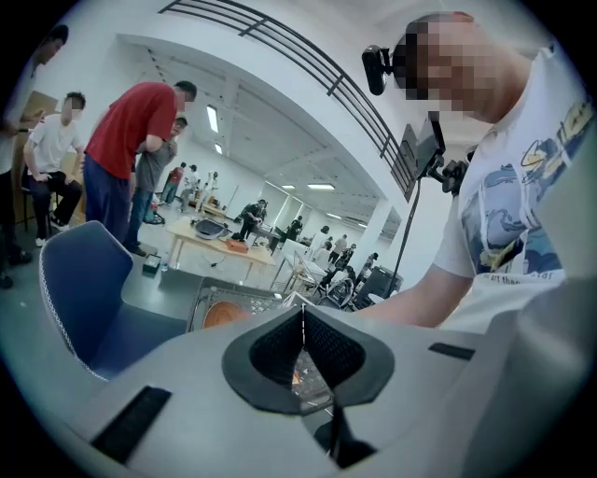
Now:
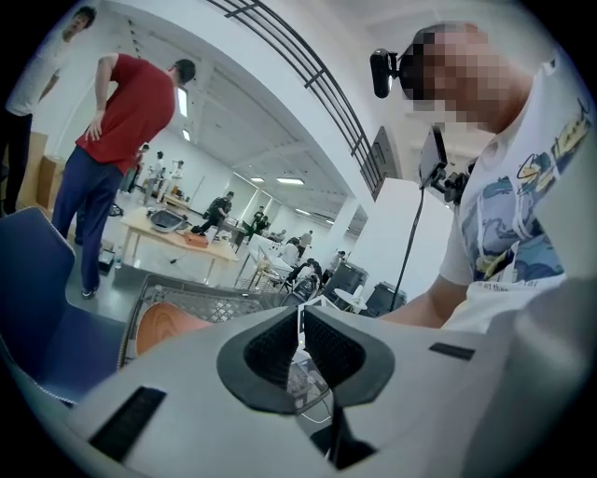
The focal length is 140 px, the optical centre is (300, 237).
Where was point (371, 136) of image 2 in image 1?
[399, 136]
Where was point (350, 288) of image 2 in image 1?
[384, 293]
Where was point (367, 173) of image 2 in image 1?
[398, 173]
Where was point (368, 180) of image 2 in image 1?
[400, 181]
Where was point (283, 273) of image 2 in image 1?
[317, 277]
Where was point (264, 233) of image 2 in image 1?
[297, 238]
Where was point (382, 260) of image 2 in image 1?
[418, 264]
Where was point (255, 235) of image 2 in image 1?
[288, 240]
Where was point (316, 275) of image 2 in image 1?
[350, 280]
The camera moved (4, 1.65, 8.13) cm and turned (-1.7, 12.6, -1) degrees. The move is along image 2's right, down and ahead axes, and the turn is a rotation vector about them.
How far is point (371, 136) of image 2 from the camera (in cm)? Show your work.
In image 1: (399, 136)
Lens distortion: too large to triangulate
Depth ≈ 289.3 cm
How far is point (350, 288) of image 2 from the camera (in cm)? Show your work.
In image 1: (384, 293)
Lens distortion: too large to triangulate
Depth ≈ 254.8 cm
